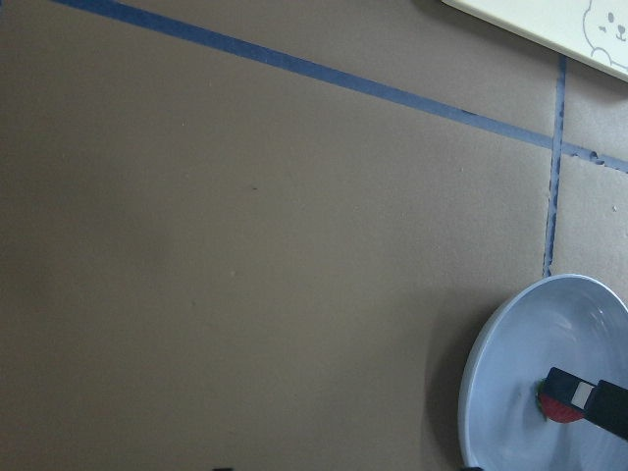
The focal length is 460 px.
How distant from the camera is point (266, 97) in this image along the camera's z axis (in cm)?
28.1

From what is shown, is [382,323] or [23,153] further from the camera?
[382,323]

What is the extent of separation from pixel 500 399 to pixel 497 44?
0.276 metres

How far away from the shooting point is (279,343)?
11.08 inches

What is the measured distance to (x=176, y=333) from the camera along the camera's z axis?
25.8 centimetres

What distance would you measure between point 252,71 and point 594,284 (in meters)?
0.305

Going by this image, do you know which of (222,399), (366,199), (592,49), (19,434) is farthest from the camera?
(592,49)

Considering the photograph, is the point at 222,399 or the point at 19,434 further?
the point at 222,399

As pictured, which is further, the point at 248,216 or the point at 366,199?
the point at 366,199

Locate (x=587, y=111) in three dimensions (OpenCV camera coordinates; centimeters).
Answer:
(23.9, -11.1, 39.9)

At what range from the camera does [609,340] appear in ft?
1.286

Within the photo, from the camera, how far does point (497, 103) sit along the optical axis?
1.176 feet

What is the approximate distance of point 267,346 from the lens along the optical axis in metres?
0.278

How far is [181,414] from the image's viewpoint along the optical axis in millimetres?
258

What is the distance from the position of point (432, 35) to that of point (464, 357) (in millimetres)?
238

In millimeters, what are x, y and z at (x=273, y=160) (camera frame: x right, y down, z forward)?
(-25, -48, 282)

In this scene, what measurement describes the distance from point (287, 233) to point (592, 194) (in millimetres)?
287

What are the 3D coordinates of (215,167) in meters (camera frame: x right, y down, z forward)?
(-0.058, -0.042, 0.268)

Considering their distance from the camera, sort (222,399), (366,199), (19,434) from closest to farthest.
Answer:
(19,434)
(222,399)
(366,199)

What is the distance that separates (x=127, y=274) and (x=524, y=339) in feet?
0.969

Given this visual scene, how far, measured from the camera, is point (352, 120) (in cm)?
30.5

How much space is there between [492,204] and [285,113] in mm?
178

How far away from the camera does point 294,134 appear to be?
0.946ft
